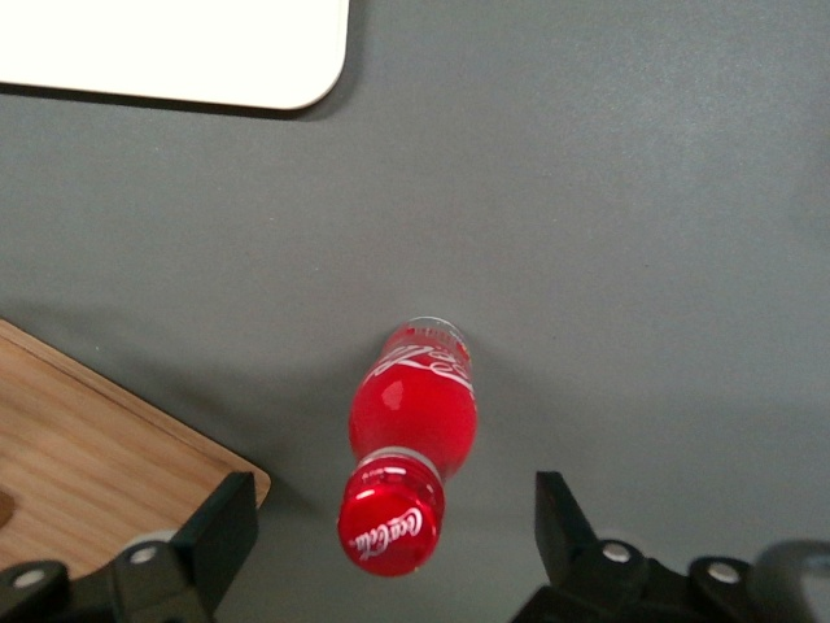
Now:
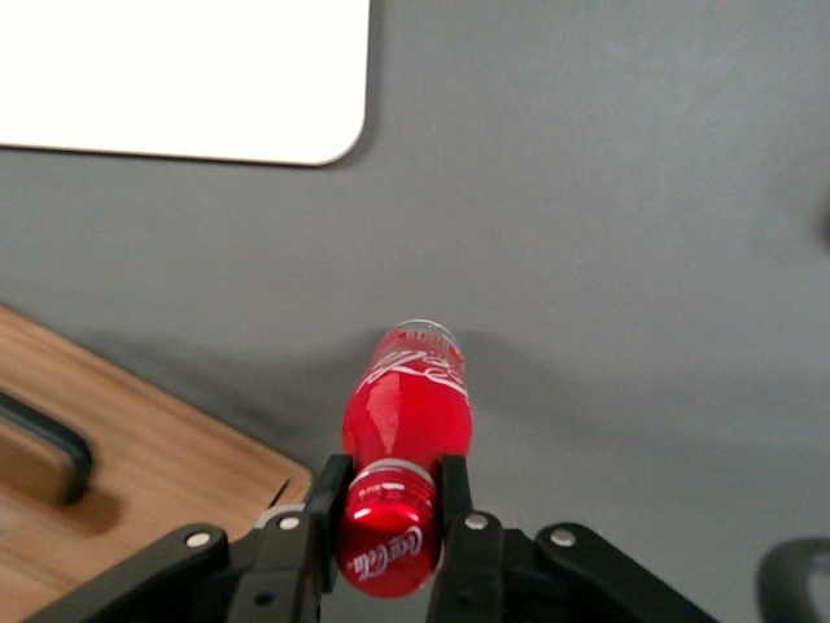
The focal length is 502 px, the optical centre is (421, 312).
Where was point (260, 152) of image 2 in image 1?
[222, 96]
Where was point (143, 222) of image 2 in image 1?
[83, 176]
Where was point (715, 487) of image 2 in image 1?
[743, 506]
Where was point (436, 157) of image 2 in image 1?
[428, 109]
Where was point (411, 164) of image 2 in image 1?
[399, 116]
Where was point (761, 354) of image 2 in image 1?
[800, 350]
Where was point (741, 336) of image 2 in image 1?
[776, 328]
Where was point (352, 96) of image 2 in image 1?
[331, 34]
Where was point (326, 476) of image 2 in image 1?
on the gripper
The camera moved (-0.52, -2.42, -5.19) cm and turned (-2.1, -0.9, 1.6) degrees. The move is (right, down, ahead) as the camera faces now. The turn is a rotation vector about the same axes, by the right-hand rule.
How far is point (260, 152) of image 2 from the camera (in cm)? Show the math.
In image 1: (222, 96)
Lens distortion: small
Without the rotation = (222, 96) rotated by (2.1, 0.9, -1.6) degrees = (222, 81)
Shift in y = 81 - 152 = -71 px
Pixels from centre = 81 - 312 = -231 px
Depth = (focal length * move down - pixels from centre * move ahead) / shift = (502 * (-2.42) - (-231) * (-5.19)) / (-71) = (-1214.84 - 1198.89) / (-71) = -2413.73 / (-71) = 34.0 cm
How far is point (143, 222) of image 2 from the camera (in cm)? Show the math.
In image 1: (83, 176)
Lens distortion: small
Without the rotation = (83, 176) rotated by (2.1, 0.9, -1.6) degrees = (87, 167)
Shift in x = 87 - 143 = -56 px
Pixels from centre = 87 - 421 = -334 px
Depth = (focal length * move right - pixels from centre * move ahead) / shift = (502 * (-0.52) - (-334) * (-5.19)) / (-56) = (-261.04 - 1733.46) / (-56) = -1994.5 / (-56) = 35.6 cm
